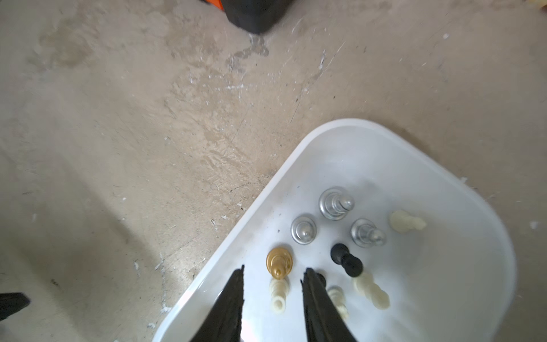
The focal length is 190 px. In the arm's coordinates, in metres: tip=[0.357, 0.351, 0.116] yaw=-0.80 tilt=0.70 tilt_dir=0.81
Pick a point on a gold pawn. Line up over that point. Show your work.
Gold pawn: pixel (279, 260)
Going straight down, the gripper lands at: (276, 252)
Gap right in the image ≈ 0.003 m
Gap up in the image ≈ -0.006 m
Image right, in the arm's axes = (cos(yaw), sin(yaw)) = (cos(-0.80), sin(-0.80)) = (0.697, -0.717)
Image up, in the arm's axes = (-sin(yaw), cos(yaw)) = (0.717, 0.697)
Move = gap right * image right + gap up * image up = 0.003 * (0.697, -0.717) + (-0.006) * (0.717, 0.697) = (-0.002, -0.006) m
New position = tip + move = (0.357, 0.351) + (-0.002, -0.006) = (0.355, 0.345) m
Length of the move = sqrt((-0.002)^2 + (-0.006)^2) = 0.006 m
Lined up to begin with (within 0.02 m)? 0.006 < 0.02, so yes
